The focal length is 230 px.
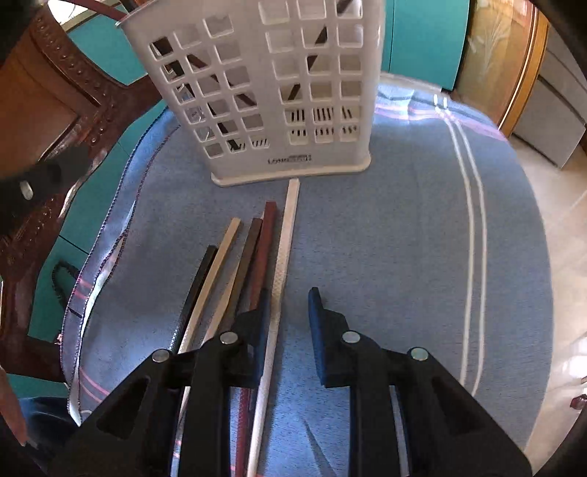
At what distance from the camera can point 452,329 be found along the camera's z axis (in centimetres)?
10.3

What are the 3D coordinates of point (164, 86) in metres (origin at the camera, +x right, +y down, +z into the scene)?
(-0.074, -0.090, 0.095)

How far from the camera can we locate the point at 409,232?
0.444 ft

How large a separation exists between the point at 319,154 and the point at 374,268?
88mm

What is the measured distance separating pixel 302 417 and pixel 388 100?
29.2cm

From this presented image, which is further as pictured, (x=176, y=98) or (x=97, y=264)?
(x=97, y=264)

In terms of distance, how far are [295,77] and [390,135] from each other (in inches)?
4.59

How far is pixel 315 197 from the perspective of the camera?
0.525 ft

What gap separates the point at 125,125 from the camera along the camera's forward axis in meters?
0.153

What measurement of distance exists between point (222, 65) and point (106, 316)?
201 mm

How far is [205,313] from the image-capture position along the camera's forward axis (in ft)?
0.435

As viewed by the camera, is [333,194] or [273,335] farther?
[333,194]

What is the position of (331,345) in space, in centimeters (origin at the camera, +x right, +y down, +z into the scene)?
(1.5, 3.9, 7.5)

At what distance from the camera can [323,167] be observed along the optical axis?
0.548 feet

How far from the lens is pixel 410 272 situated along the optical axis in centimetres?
12.4

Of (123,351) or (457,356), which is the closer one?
(457,356)

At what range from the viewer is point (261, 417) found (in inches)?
3.85
